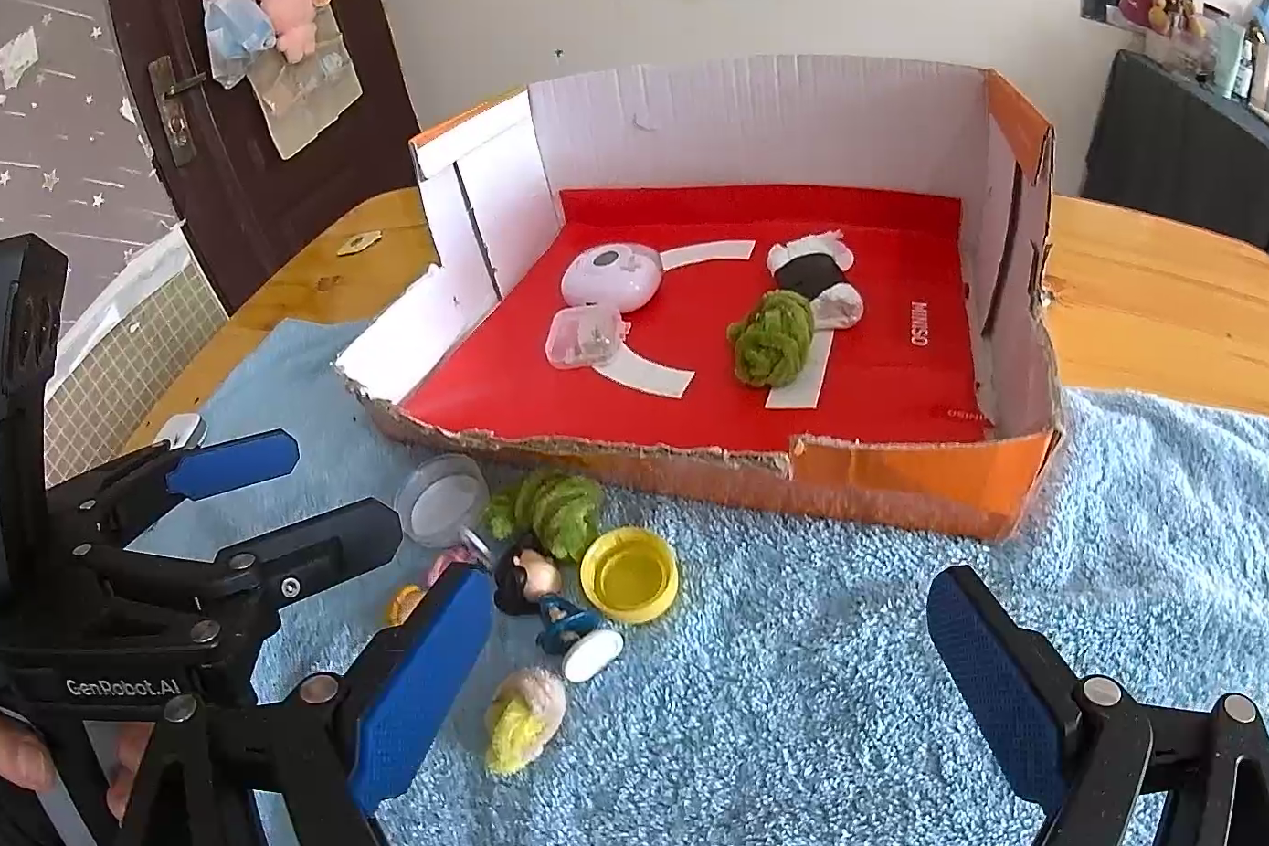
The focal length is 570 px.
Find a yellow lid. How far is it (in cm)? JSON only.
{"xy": [627, 570], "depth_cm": 17.9}
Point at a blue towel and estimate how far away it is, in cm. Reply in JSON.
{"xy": [774, 813], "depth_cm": 12.3}
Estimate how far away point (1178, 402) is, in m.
0.20
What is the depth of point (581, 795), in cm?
13.2
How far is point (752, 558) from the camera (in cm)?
18.2
